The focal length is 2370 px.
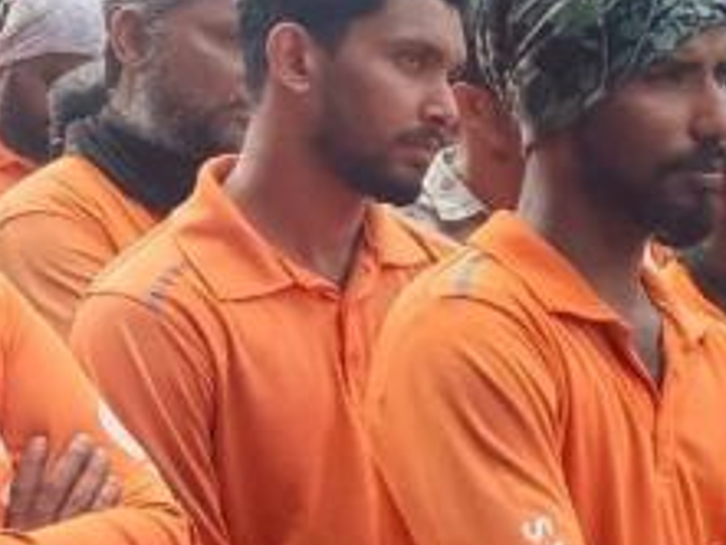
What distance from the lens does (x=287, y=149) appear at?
3.57 metres

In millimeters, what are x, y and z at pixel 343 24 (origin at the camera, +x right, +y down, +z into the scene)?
(-26, -367, 3575)

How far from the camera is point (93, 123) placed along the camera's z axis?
14.8 ft

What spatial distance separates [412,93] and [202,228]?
1.24 feet

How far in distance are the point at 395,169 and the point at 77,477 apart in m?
0.80

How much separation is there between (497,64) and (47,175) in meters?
1.49

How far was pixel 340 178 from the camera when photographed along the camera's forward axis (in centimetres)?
356

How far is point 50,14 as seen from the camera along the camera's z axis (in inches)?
243

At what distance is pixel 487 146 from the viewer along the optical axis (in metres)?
4.16

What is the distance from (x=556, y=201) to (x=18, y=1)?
3506mm

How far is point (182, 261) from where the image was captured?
3415 mm

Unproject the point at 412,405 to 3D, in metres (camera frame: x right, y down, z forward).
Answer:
(0.06, 0.16, 2.78)

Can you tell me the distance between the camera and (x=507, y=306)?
2811mm

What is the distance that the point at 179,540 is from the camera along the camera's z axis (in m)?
2.96

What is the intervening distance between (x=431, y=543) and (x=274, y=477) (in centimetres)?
64

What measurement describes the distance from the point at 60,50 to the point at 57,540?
3.47 meters

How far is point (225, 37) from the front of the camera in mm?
4579

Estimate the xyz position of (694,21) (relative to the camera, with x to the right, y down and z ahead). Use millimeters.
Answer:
(410, -313, 2928)
